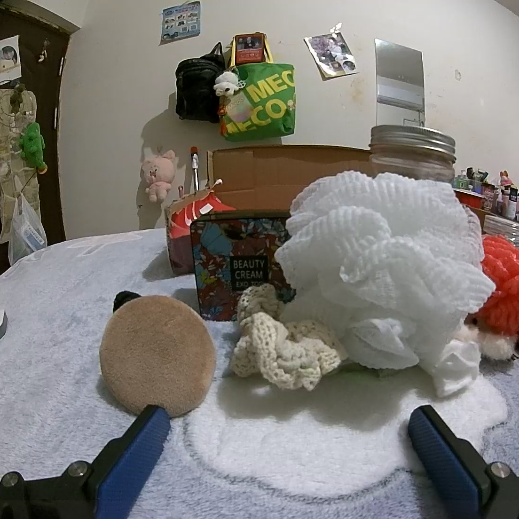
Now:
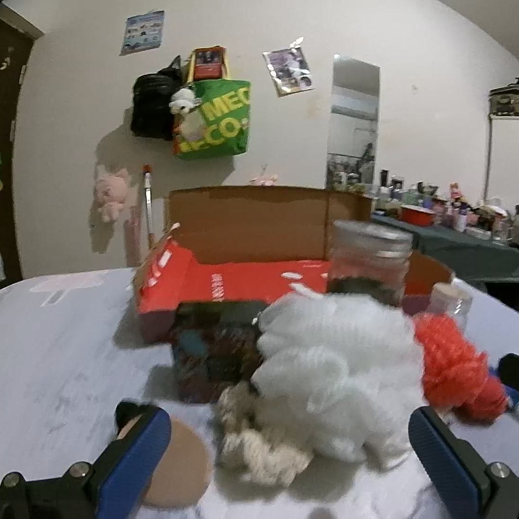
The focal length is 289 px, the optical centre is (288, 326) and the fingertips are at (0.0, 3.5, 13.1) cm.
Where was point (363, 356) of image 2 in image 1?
[407, 218]
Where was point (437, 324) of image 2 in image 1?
[493, 240]
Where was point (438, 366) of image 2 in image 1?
[499, 275]
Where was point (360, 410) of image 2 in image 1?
[409, 278]
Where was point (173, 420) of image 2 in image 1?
[175, 304]
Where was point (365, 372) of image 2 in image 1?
[412, 236]
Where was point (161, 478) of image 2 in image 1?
[143, 371]
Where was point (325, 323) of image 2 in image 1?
[359, 184]
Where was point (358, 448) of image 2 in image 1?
[406, 337]
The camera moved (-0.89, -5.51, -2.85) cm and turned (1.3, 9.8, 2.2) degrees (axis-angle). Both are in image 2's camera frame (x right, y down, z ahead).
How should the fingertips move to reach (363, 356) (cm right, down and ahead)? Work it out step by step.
Match in image 1: (407, 218)
Lens distortion: too large to triangulate
Estimated depth ≈ 13.3 cm
Right of the camera = (x − centre x) × depth / focal length = (363 − 288) × 13.3 / 289 = 3.5 cm
Down from the camera = (y − centre y) × depth / focal length = (356 − 326) × 13.3 / 289 = 1.4 cm
From the fingertips = (right, down, depth) − fingertips = (3.5, 1.4, 13.3) − (0.0, 3.5, 13.1) = (3.5, -2.1, 0.2) cm
Between the fingers? no
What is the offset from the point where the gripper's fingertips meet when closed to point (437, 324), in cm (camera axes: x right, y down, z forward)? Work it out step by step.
Match in image 1: (493, 240)
Lens distortion: too large to triangulate
Estimated depth ≈ 19.8 cm
Right of the camera ≈ 11.3 cm
Down from the camera ≈ -0.1 cm
From the fingertips = (right, down, depth) − fingertips = (11.3, -0.1, 19.8) − (0.0, 3.5, 13.1) = (11.3, -3.6, 6.7) cm
Between the fingers? no
